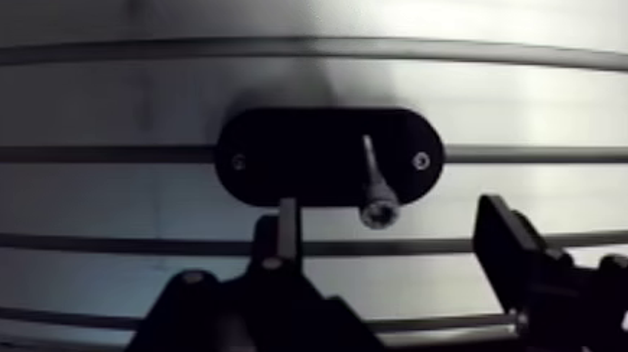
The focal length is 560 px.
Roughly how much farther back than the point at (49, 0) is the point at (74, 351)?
71 mm.
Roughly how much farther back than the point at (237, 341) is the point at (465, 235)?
145 mm.
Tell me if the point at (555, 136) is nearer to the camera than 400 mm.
Yes.
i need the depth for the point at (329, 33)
236 mm.
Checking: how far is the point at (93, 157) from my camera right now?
256 mm.
